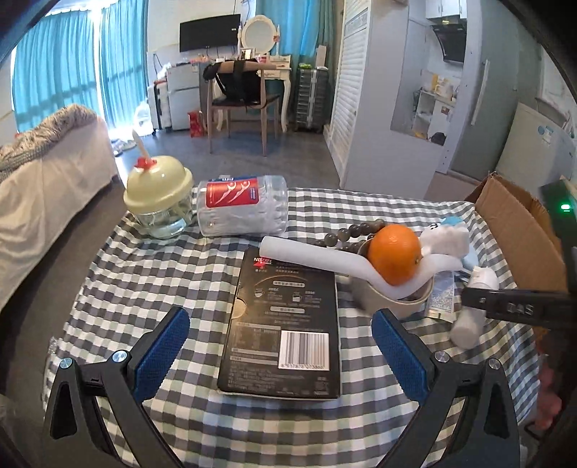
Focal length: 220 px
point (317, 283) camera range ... 168 millimetres
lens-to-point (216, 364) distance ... 142 millimetres
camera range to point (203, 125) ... 1892 millimetres
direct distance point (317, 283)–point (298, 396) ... 86 millimetres
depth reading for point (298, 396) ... 109 millimetres
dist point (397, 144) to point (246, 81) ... 1026 millimetres
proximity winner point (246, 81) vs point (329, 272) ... Point (329, 272)
